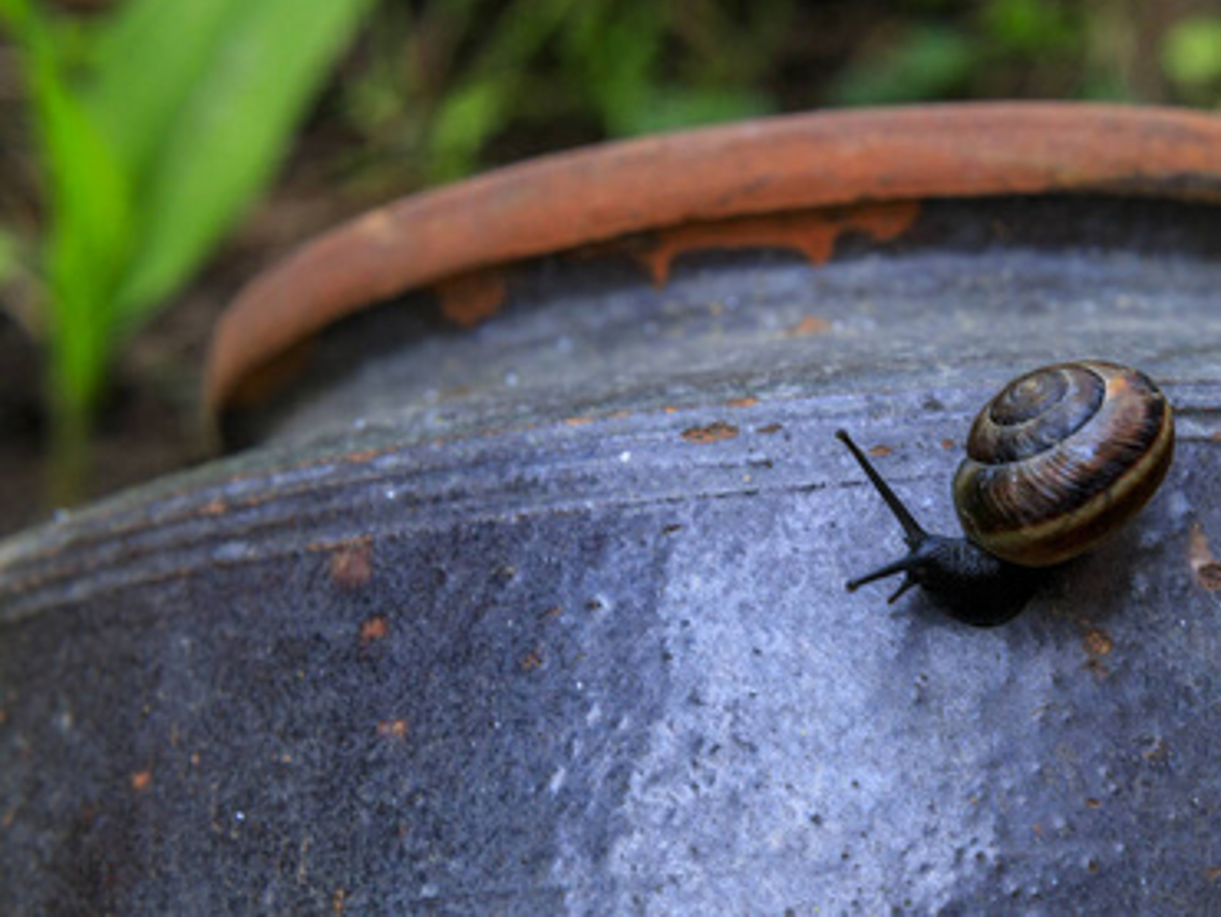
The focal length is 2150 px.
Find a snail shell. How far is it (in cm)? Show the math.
Location: (1064, 460)
Endpoints: (968, 536), (1156, 387)
Size in pixels = sqrt((1156 - 968)^2 + (536 - 387)^2) = 240 px
Real size: about 2.2 cm
Depth = focal length * real size / size in pixels = 2150 * 2.2 / 240 = 19.7 cm
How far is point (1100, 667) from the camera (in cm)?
19.8
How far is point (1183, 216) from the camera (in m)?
0.251
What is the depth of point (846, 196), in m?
0.246
